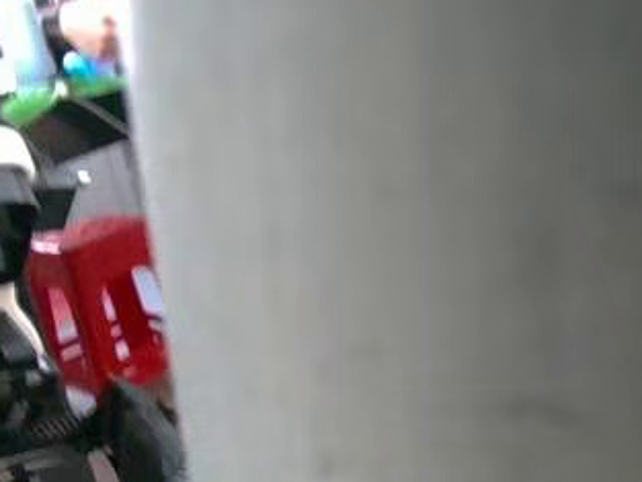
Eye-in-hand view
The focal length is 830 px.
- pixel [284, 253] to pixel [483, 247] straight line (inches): 0.5
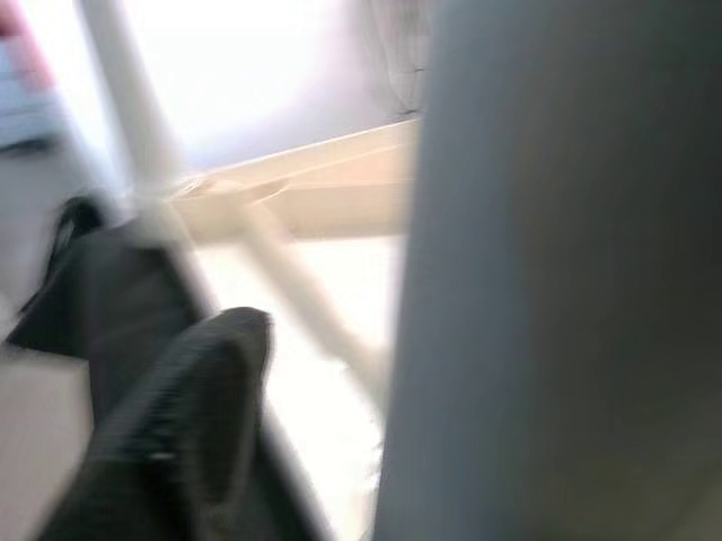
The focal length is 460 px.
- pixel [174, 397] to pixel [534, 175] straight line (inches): 3.4
